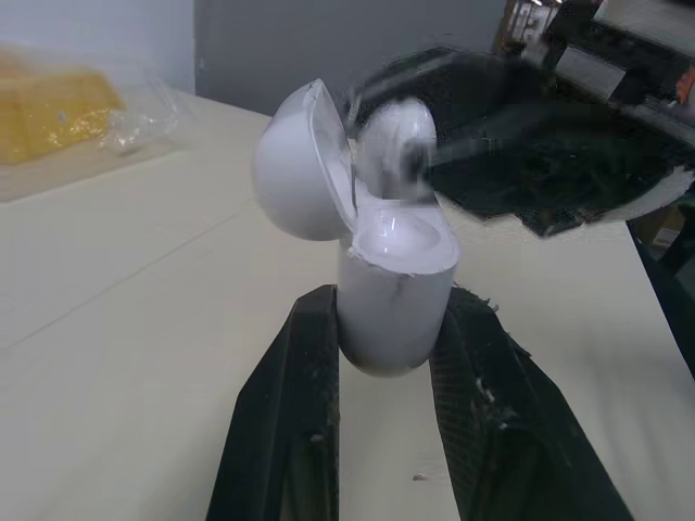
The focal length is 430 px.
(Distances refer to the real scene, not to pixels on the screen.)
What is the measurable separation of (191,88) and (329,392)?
909 mm

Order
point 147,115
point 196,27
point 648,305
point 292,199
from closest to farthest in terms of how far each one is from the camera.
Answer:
1. point 292,199
2. point 648,305
3. point 147,115
4. point 196,27

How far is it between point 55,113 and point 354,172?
46.7cm

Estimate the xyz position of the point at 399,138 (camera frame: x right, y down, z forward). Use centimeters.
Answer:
(0.9, -2.1, 7.4)

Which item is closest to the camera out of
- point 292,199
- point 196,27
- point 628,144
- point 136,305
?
point 292,199

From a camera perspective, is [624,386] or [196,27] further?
[196,27]

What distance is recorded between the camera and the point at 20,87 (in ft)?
1.298

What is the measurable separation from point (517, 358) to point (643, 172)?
0.083m

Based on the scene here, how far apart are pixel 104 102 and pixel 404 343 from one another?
50.9 cm

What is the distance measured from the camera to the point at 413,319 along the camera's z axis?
7.1cm

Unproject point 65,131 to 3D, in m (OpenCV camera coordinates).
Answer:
(-0.291, -0.132, 0.436)

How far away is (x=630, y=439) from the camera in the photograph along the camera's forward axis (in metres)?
0.247

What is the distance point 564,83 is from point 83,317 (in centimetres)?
27.9

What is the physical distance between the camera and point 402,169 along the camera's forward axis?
0.076m

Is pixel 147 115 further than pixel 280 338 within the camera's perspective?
Yes

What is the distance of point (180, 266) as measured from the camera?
1.053 ft

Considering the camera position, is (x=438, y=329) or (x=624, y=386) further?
(x=624, y=386)

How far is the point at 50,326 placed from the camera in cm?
25.1

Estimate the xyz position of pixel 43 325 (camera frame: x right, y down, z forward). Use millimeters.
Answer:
(-181, 38, 251)

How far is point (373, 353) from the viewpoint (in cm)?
7.7

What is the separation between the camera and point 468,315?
0.074m

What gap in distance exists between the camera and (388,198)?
0.264 feet

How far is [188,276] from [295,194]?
27.0 centimetres
